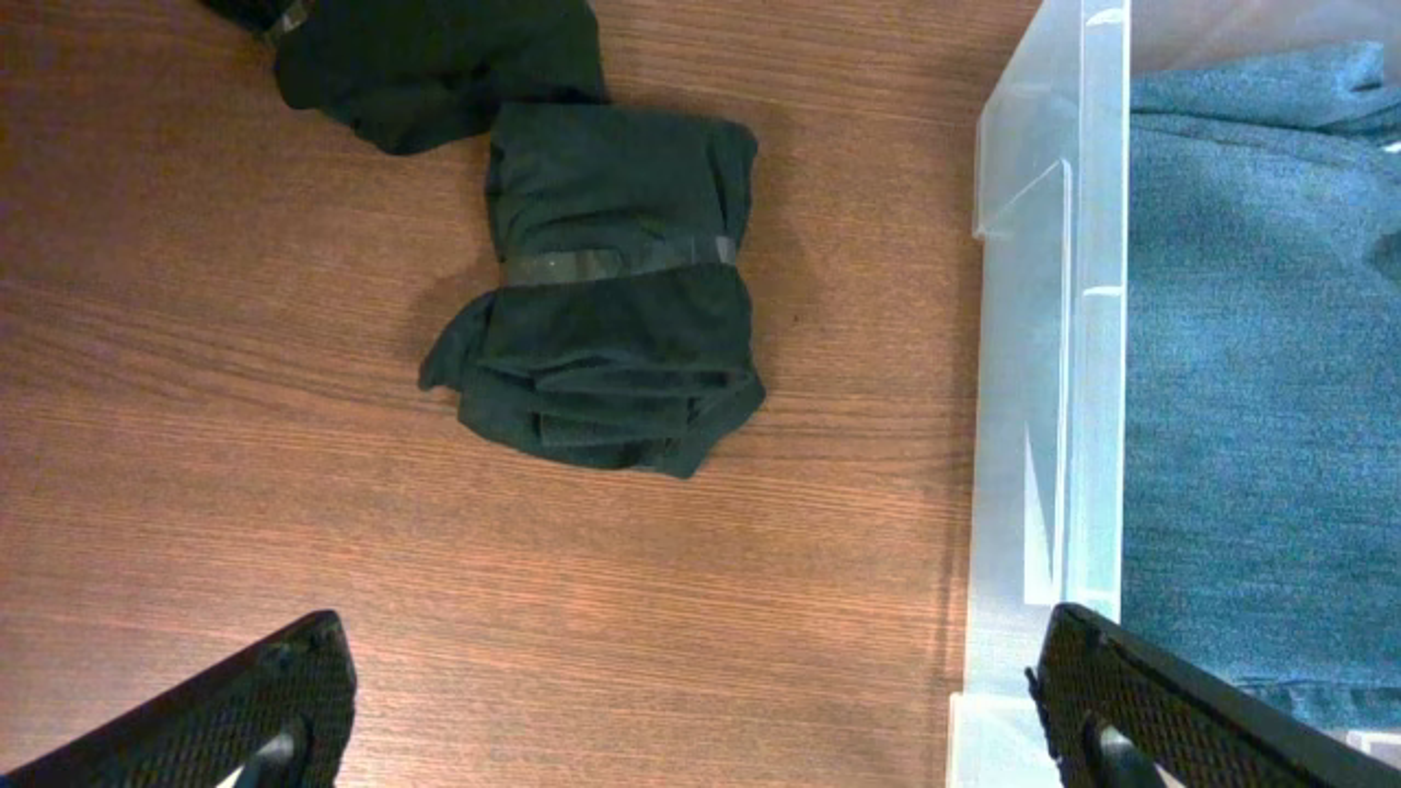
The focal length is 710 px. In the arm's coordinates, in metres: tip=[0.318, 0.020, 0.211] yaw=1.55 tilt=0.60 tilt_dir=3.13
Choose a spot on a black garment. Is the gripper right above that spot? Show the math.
Black garment: pixel (596, 362)
Spot straight below the gripper: (703, 544)
Error right in the image ≈ -0.044 m
Error up in the image ≈ 0.075 m
Image right, in the arm's axes = (cos(yaw), sin(yaw)) = (cos(1.55), sin(1.55)) = (0.021, 1.000)
Image up, in the arm's axes = (-sin(yaw), cos(yaw)) = (-1.000, 0.021)
Move = error right · image right + error up · image up = -0.044 · (0.021, 1.000) + 0.075 · (-1.000, 0.021) = (-0.076, -0.042) m
Goal = tip + move = (0.318, 0.020) + (-0.076, -0.042) = (0.242, -0.022) m
Length of the move = √((-0.076)² + (-0.042)²) = 0.087 m
Lined up (within 0.02 m)? 0.087 ≥ 0.02, so no
